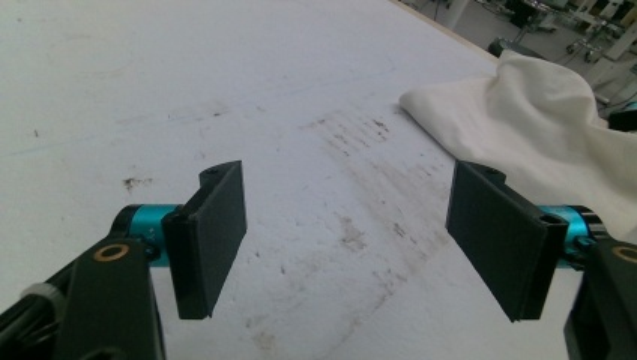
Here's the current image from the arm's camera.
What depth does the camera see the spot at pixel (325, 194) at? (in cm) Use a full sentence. In camera coordinates, the spot at pixel (325, 194) has a depth of 19.5 centimeters.
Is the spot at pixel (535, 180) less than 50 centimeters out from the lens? yep
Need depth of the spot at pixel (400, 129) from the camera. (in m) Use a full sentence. From the viewpoint of this photo, the spot at pixel (400, 129) is 0.270 meters away.
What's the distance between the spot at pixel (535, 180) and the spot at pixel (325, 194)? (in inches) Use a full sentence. The spot at pixel (535, 180) and the spot at pixel (325, 194) sit about 6.9 inches from each other.
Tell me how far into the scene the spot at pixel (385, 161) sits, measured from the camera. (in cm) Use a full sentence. Relative to the camera, the spot at pixel (385, 161) sits at a depth of 23.4 centimeters.
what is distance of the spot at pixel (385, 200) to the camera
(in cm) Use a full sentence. Looking through the camera, the spot at pixel (385, 200) is about 20.5 centimeters away.
